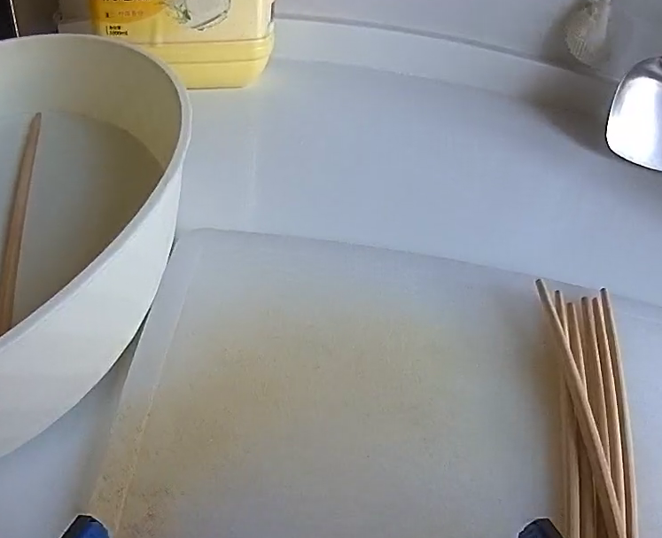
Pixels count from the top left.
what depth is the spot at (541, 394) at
22.5 centimetres.
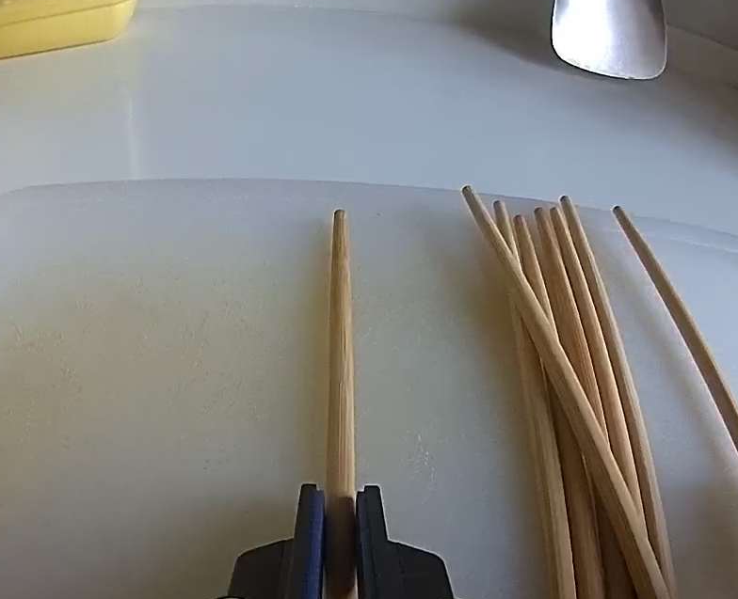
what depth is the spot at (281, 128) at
25.4 centimetres.
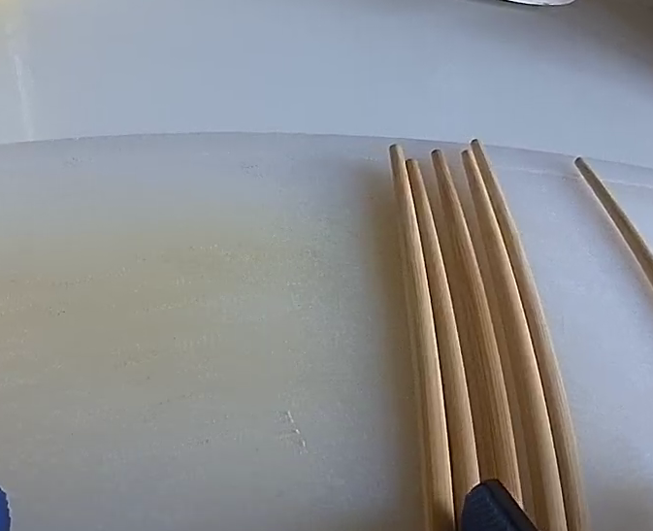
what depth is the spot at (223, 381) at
13.8 centimetres.
